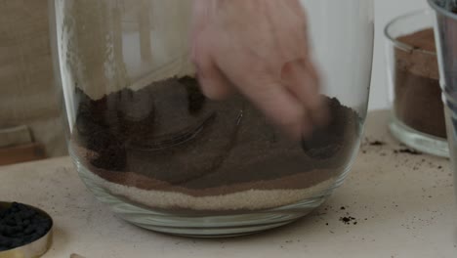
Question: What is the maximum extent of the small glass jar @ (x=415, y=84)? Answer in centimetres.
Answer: 12.0 cm

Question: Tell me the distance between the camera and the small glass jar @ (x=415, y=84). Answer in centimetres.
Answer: 115.4 cm

